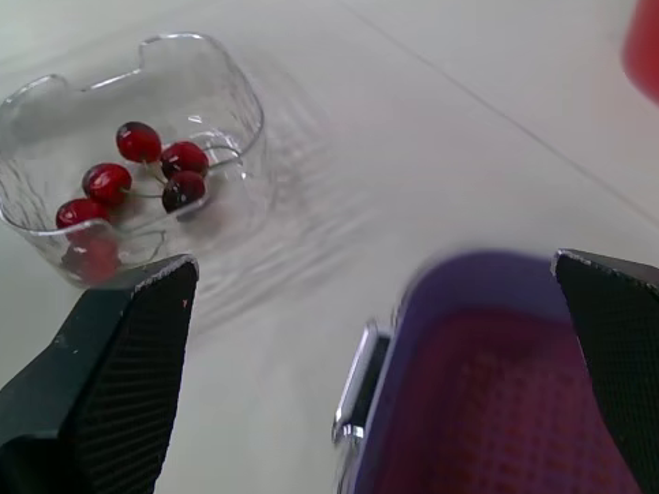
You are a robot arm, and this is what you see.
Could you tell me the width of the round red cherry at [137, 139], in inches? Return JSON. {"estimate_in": 1.2}
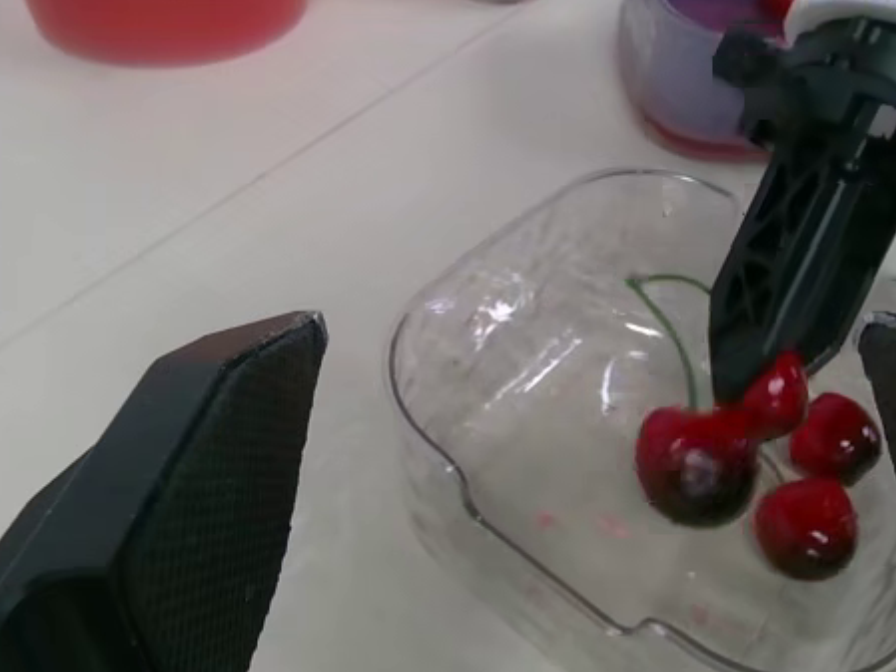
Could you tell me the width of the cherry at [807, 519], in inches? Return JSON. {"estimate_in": 1.2}
